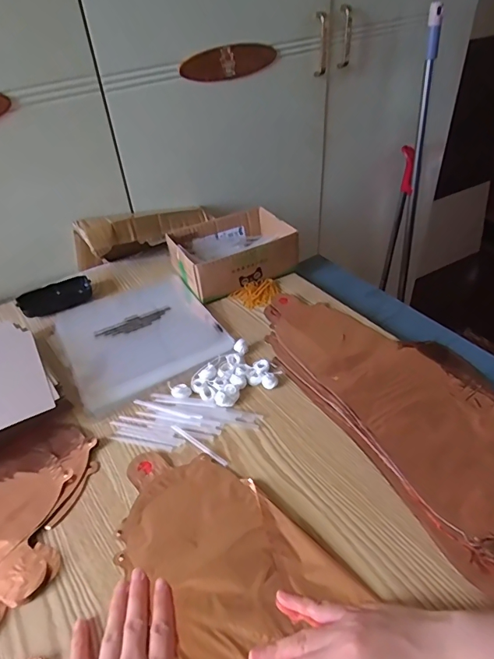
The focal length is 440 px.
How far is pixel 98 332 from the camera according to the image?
2.075 ft

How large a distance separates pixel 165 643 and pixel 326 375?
326 mm

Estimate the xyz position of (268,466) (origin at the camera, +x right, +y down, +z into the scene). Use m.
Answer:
(0.022, 0.143, 0.457)

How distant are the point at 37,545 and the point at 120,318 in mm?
331

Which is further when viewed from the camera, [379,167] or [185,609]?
[379,167]

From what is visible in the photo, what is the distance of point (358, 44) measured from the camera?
886 millimetres

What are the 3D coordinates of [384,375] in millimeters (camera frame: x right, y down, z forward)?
(169, 56, 536)

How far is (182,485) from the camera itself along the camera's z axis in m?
0.442

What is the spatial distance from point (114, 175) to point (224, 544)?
0.615 m

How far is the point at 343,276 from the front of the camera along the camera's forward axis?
2.324 feet

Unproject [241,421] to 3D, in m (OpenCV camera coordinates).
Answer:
(-0.006, 0.106, 0.503)

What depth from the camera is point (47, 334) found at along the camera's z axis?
0.643m

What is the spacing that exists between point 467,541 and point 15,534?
1.362ft

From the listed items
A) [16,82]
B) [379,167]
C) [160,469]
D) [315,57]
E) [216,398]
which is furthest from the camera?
[379,167]

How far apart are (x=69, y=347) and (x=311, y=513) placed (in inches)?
15.59

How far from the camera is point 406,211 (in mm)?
1181

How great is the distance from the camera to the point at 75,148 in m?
0.689

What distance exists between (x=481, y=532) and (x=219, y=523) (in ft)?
0.782

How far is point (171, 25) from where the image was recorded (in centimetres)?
104.3

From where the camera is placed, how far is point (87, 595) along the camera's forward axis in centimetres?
37.2

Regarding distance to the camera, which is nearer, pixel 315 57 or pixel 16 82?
pixel 16 82

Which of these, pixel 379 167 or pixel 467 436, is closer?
pixel 467 436

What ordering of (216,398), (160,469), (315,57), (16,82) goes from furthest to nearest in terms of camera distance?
(315,57) → (16,82) → (216,398) → (160,469)
